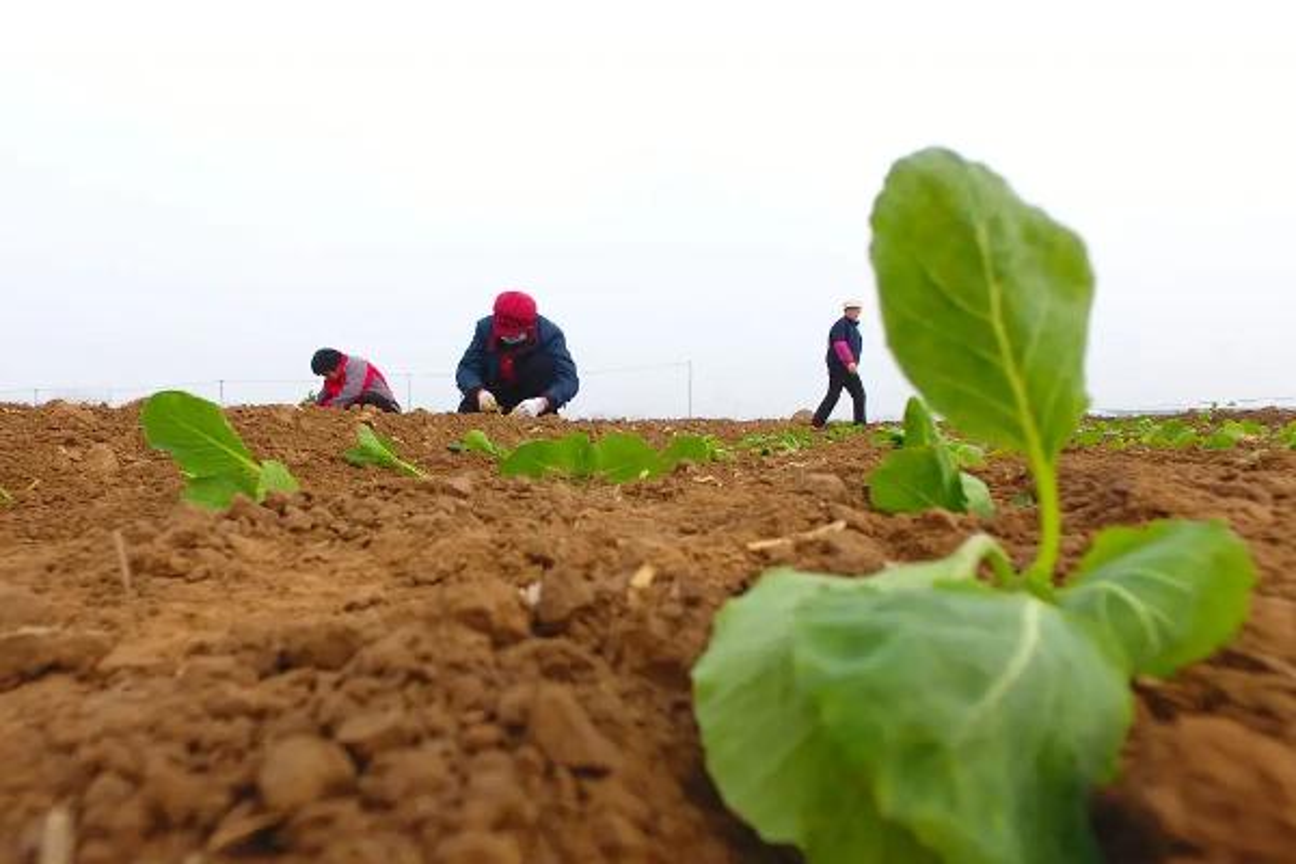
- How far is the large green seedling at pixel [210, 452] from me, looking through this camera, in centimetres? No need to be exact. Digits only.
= 121
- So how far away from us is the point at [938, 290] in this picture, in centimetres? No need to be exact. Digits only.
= 91
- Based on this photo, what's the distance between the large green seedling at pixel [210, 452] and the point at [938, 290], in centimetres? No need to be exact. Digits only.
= 58
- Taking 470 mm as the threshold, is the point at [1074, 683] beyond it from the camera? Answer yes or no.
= yes
